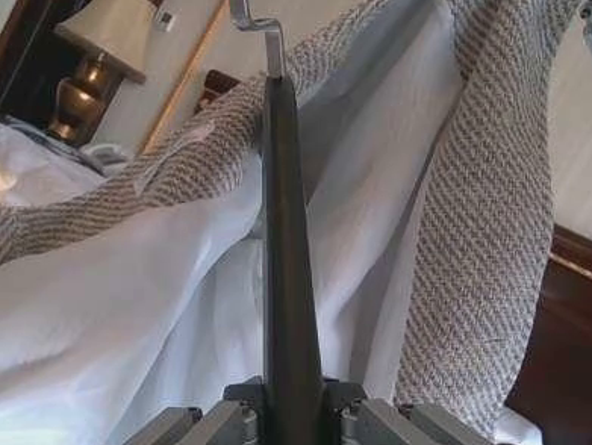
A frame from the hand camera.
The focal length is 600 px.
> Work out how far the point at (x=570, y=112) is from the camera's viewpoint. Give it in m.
1.882 metres
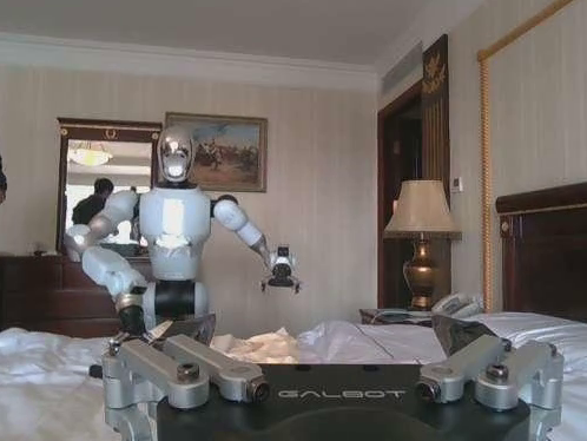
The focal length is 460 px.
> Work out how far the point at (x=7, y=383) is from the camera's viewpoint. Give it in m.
1.109 metres
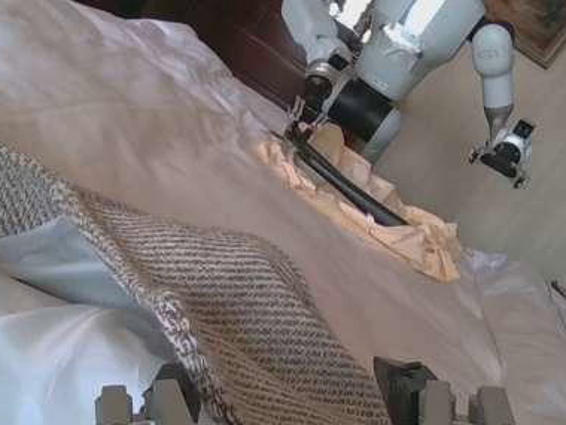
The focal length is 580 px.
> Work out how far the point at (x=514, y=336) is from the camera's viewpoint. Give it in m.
0.925 metres
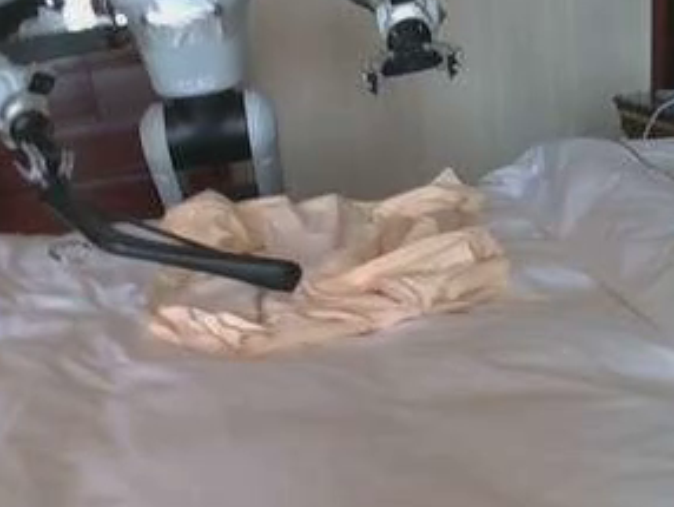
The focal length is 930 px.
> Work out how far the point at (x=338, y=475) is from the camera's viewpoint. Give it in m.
0.720 metres
